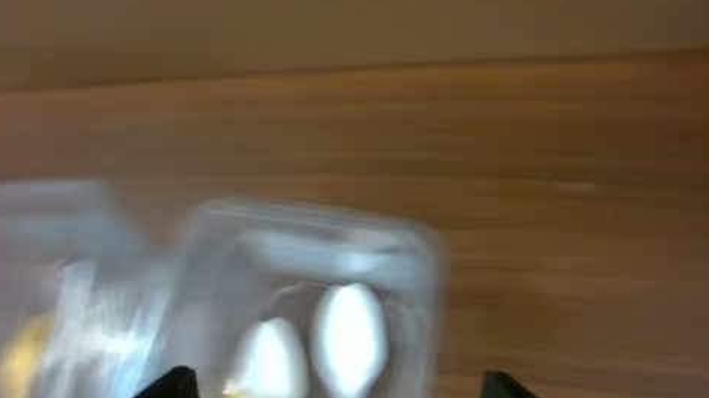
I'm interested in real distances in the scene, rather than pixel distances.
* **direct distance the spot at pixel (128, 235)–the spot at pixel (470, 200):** 25.7 centimetres
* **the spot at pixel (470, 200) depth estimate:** 33.6 centimetres
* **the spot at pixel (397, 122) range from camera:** 37.4 centimetres
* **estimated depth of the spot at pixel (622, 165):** 33.0 centimetres
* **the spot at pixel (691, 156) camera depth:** 32.5 centimetres
